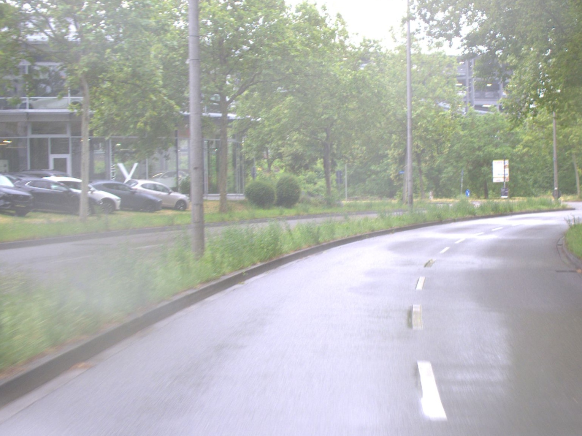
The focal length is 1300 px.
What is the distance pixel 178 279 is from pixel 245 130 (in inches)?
2193

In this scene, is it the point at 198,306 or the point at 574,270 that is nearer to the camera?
the point at 198,306

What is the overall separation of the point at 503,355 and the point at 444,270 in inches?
505

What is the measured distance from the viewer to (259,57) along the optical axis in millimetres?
57802

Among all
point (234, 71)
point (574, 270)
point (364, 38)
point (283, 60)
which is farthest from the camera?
point (364, 38)

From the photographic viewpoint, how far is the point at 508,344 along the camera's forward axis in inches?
523

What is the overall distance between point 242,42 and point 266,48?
8.20 ft

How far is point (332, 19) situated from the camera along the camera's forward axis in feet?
199

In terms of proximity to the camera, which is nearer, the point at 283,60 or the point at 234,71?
the point at 283,60

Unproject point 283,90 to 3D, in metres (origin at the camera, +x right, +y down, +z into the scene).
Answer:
(-0.36, -6.01, 61.88)

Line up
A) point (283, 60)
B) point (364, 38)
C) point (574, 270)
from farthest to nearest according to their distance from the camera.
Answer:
point (364, 38)
point (283, 60)
point (574, 270)

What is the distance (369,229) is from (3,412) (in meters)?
31.3

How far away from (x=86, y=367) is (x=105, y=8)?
115 feet

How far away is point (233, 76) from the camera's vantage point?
184 ft

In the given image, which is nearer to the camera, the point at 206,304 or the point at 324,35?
the point at 206,304

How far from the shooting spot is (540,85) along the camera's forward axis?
6408 cm

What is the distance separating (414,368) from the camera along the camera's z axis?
11419 millimetres

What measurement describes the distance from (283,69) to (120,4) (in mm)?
13406

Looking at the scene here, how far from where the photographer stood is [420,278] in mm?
22681

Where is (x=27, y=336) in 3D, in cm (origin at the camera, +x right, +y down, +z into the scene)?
(-202, 90, 999)

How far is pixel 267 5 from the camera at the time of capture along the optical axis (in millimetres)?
55998

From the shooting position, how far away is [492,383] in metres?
10.5

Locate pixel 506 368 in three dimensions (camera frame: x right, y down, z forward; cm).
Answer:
(189, 132, 1140)
